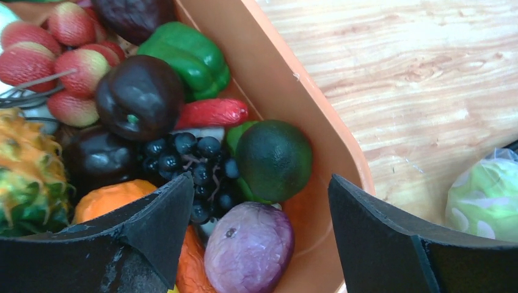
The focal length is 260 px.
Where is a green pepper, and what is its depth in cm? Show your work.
Pixel: (177, 44)
Edges: (156, 29), (219, 91)
Apparent size = √((219 − 156)² + (91 − 29)²) = 88 px
True size ≈ 8.5 cm
Depth = focal length × true size ÷ apparent size = 260 × 8.5 ÷ 88 = 25.1 cm
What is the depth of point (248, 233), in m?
0.190
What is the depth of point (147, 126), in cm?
19.0
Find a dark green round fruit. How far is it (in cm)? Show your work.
Pixel: (274, 154)
Edges: (252, 126), (298, 191)
Apparent size = √((298 − 252)² + (191 − 126)²) = 80 px
True size ≈ 5.5 cm
Depth = focal length × true size ÷ apparent size = 260 × 5.5 ÷ 80 = 17.9 cm
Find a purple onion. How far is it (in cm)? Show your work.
Pixel: (248, 253)
Edges: (206, 247), (293, 247)
Apparent size = 293 − 206 = 87 px
True size ≈ 6.7 cm
Depth = focal length × true size ÷ apparent size = 260 × 6.7 ÷ 87 = 20.0 cm
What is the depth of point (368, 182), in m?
0.157
